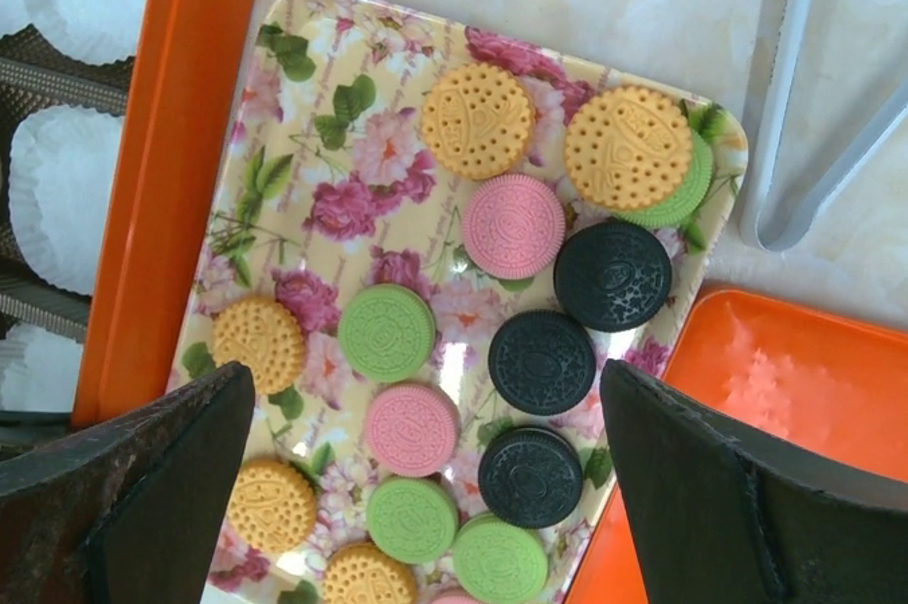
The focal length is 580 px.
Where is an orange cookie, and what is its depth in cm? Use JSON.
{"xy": [629, 133], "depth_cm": 22.3}
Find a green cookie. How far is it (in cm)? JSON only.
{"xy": [388, 318], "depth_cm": 26.4}
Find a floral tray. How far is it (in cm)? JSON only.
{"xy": [336, 204], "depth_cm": 27.3}
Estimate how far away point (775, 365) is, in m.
0.24
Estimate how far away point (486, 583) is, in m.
0.27
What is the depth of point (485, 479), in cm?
26.0
